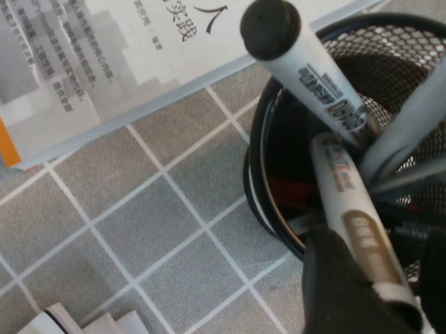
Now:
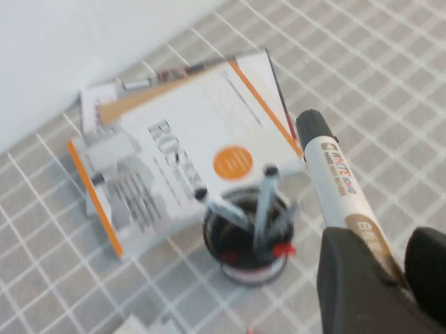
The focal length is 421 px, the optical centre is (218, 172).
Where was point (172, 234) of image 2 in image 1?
[140, 120]
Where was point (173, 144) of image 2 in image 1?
out of view
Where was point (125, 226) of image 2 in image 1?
[22, 93]
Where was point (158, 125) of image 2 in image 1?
out of view
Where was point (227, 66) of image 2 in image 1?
out of view
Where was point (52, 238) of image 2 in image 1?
out of view
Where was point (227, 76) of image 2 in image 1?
out of view
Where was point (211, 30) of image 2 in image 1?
out of view
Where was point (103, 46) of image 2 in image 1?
out of view
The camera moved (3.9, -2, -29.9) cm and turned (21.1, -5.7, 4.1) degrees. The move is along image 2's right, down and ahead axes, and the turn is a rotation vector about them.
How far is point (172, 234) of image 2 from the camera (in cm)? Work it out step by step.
In image 1: (140, 120)
Lens distortion: small
Corrected for the turn = (140, 120) rotated by (-21.1, 5.7, -4.1) degrees = (184, 281)
Shift in y = 281 - 234 = 47 px
Pixels from centre = 281 - 172 = 109 px
Depth = (focal length · move down - pixels from centre · move ahead) / shift = (421 · (-2) - 109 · (-29.9)) / 47 = (-842 - (-3259.1)) / 47 = 2417.1 / 47 = 51.4 cm
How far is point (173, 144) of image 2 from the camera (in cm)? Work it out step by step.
In image 1: out of view, so can't triangulate
Depth by eye ≈ 55.4 cm
